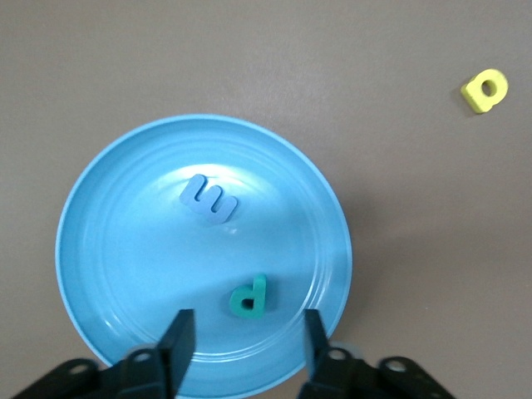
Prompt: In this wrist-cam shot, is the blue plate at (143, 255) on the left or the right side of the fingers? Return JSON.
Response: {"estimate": "left"}

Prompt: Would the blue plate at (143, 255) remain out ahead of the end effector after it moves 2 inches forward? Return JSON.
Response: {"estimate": true}

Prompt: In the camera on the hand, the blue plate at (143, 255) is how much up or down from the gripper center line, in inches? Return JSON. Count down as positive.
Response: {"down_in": -0.7}

